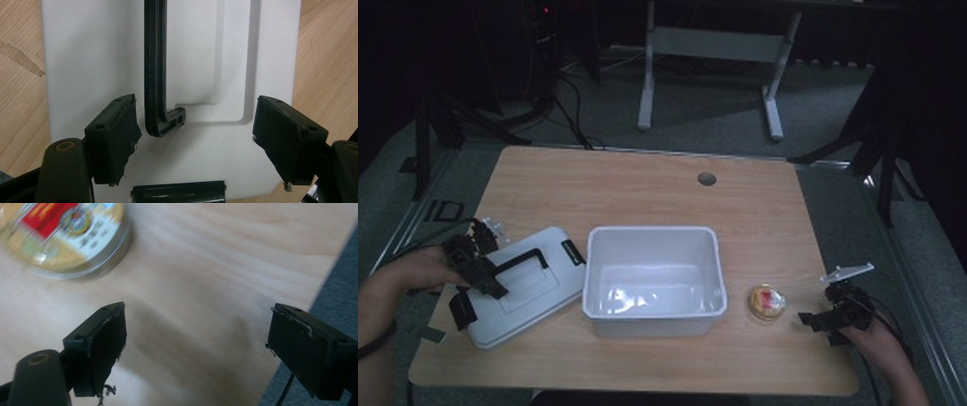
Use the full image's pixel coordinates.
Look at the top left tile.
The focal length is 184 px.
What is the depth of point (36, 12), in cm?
13.1
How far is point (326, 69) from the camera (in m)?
0.171
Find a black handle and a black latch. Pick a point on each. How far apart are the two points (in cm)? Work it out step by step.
Black handle: pixel (155, 72), depth ≈ 8.1 cm
Black latch: pixel (177, 192), depth ≈ 13.4 cm
Offset across the image ≈ 8.0 cm
Depth offset = 13.4 − 8.1 = 5.3 cm
Straight-line distance = √(offset across the image² + depth offset²) = √(8.0² + 5.3²) = 9.6 cm
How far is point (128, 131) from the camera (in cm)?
8.5
